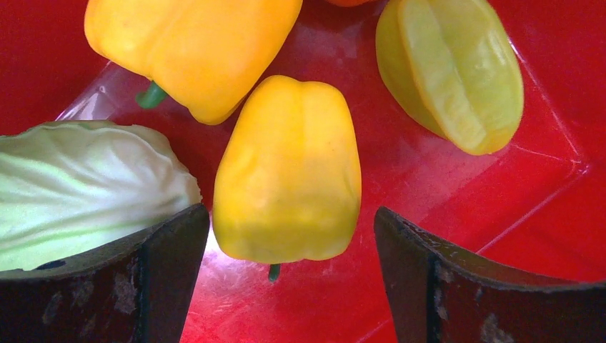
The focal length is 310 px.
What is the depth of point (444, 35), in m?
0.129
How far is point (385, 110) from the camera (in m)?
0.186
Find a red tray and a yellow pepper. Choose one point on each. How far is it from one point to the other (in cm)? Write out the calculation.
Red tray: at (512, 203), depth ≈ 20.8 cm
Yellow pepper: at (289, 180), depth ≈ 12.6 cm
Difference in the image plane ≈ 14.9 cm
Depth difference = 20.8 - 12.6 = 8.2 cm
Straight-line distance = √(difference in the image plane² + depth difference²) = √(14.9² + 8.2²) = 17.0 cm
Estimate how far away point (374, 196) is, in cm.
20.1
